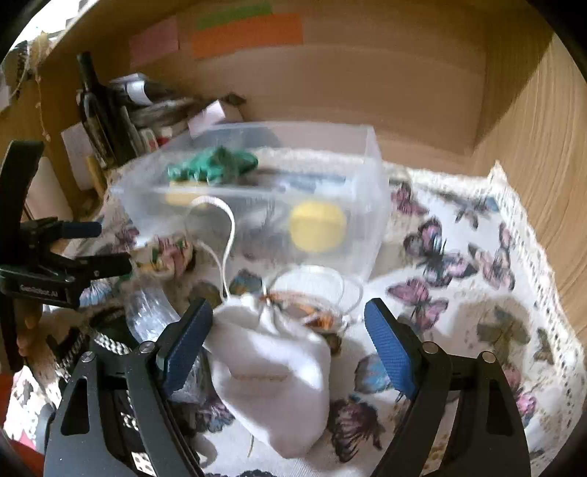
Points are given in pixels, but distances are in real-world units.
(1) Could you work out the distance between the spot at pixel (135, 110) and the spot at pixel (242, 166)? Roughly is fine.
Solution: About 9 in.
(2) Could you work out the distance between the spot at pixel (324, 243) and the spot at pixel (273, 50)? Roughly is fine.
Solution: About 13 in.
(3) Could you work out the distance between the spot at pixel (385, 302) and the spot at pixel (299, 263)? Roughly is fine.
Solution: About 3 in.
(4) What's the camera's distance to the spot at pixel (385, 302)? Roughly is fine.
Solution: About 6 in.
